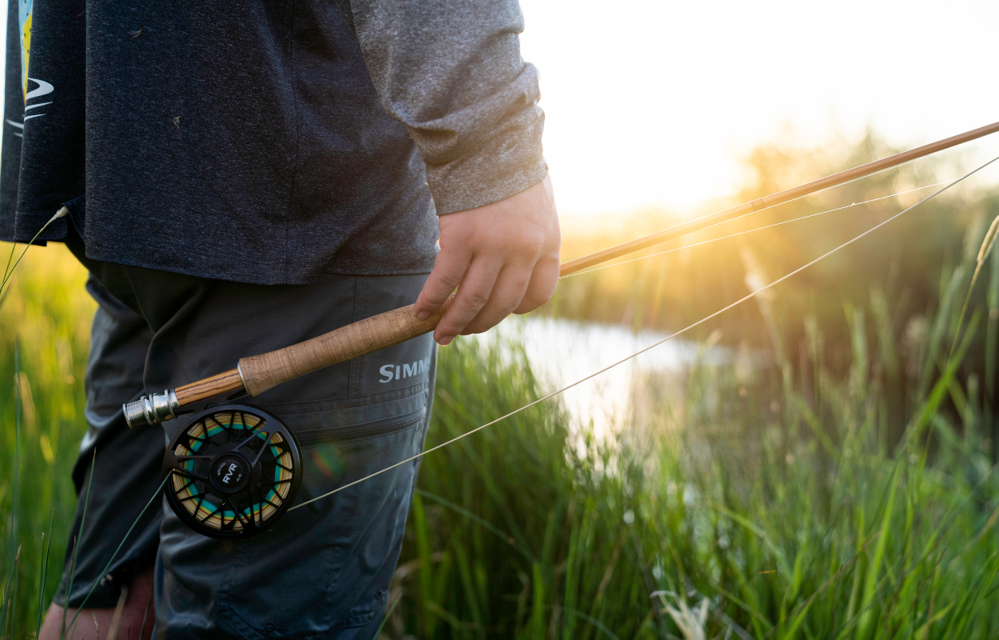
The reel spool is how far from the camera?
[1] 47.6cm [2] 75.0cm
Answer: 1
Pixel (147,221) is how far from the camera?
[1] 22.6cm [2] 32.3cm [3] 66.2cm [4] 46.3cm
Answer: 4
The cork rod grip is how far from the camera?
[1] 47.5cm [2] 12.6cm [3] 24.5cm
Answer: 1
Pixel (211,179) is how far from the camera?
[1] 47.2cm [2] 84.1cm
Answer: 1
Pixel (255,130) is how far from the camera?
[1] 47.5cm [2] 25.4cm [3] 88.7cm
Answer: 1
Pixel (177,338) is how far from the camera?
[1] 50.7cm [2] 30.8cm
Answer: 1
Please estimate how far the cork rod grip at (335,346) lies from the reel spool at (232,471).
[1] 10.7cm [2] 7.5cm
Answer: 1
